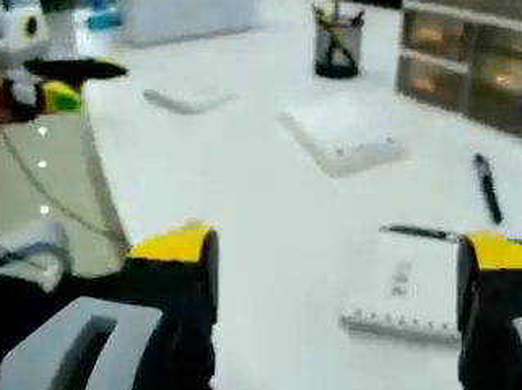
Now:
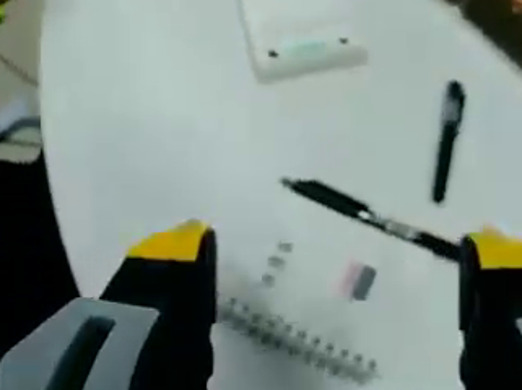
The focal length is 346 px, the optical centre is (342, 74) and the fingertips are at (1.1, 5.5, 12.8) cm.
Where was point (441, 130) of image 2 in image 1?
[480, 183]
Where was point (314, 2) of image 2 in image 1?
[355, 120]
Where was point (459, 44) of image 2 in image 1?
[471, 133]
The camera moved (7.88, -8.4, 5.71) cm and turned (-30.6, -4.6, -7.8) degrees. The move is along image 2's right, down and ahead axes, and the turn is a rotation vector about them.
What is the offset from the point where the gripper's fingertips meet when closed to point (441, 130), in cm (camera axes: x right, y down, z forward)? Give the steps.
In image 1: (480, 183)
Lens distortion: too large to triangulate
Estimated depth ~ 25.2 cm
Right of the camera ~ 7.5 cm
Down from the camera ~ 4.2 cm
Offset = (right, down, depth) - fingertips = (7.5, 4.2, 25.2) - (1.1, 5.5, 12.8) = (6.4, -1.3, 12.4) cm
Is that point where the fingertips would close? no
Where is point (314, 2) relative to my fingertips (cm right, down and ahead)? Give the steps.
In image 1: (355, 120)
Lens distortion: small
Corrected for the turn = (355, 120) rotated by (30.6, 4.6, 7.8) degrees = (392, -69)
Parallax in x = 392 - 314 = 78 px
Pixels from centre = 392 - 342 = 50 px
Depth = (focal length * move right - pixels from centre * move ahead) / parallax = (346 * 7.88 - 50 * 5.71) / 78 = (2726.48 - 285.5) / 78 = 2440.98 / 78 = 31.3 cm
Right of the camera ~ -2.6 cm
Down from the camera ~ -6.7 cm
Offset = (right, down, depth) - fingertips = (-2.6, -6.7, 31.3) - (1.1, 5.5, 12.8) = (-3.7, -12.2, 18.5) cm
Is that point where the fingertips would close? no
